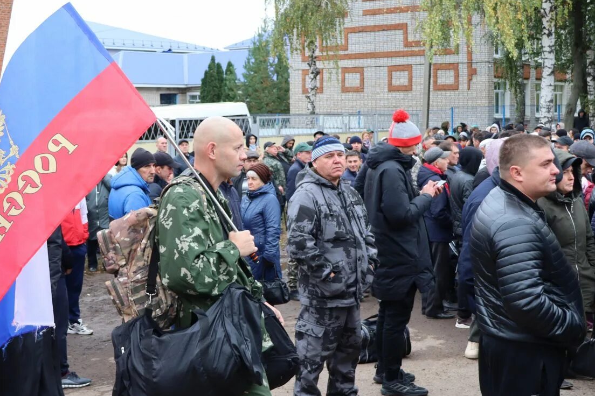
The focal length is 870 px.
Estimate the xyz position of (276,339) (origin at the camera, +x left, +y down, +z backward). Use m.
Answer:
(0.11, 0.73, -4.51)

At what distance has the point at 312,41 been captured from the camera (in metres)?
32.4

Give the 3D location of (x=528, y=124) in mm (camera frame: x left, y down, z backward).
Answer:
(-8234, -2652, -31844)

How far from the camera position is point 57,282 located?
23.4ft

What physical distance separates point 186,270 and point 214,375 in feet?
1.63

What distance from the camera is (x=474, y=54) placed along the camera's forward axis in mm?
37533

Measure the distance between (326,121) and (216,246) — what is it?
26.5 meters

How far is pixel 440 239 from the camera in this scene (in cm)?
1008

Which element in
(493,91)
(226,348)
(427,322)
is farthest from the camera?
(493,91)

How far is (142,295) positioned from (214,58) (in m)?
54.8

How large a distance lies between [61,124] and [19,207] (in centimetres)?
55

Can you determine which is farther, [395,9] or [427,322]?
[395,9]

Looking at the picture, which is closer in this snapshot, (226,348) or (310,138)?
(226,348)

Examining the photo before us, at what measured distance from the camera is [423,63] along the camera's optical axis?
39309 millimetres

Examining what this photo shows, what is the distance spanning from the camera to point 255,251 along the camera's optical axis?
4.22m

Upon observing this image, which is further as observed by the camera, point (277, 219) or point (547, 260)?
point (277, 219)

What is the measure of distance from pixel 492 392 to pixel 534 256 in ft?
2.50

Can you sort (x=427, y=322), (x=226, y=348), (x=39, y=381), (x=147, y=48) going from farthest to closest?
(x=147, y=48) > (x=427, y=322) > (x=39, y=381) > (x=226, y=348)

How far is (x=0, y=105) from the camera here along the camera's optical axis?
5300 mm

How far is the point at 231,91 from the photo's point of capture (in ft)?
191

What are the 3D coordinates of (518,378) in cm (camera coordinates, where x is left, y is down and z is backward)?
(-111, 91, -452)

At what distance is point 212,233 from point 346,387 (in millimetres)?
2853

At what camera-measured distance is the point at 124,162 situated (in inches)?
607
